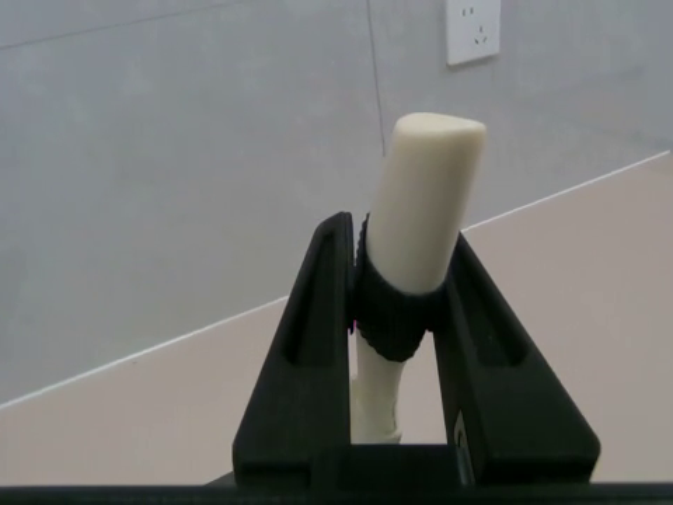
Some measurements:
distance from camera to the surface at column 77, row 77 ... 48.9 cm
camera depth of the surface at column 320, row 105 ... 61.2 cm
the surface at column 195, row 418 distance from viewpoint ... 54.7 cm
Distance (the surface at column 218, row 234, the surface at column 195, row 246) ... 3.3 cm
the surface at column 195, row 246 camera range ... 62.3 cm
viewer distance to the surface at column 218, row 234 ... 63.0 cm
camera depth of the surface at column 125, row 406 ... 58.3 cm
